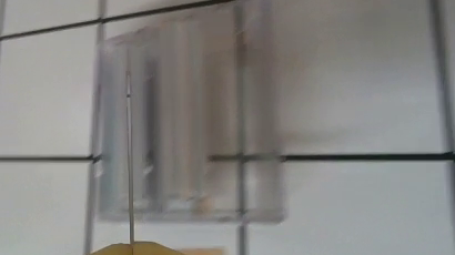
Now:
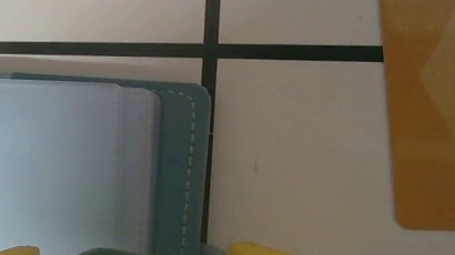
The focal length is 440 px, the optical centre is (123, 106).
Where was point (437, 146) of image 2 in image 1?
out of view
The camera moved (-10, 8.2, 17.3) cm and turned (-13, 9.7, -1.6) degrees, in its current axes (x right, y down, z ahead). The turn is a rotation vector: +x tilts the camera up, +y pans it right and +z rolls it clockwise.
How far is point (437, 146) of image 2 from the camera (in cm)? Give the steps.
Match in image 1: out of view, so can't triangulate
Depth ≈ 10.1 cm
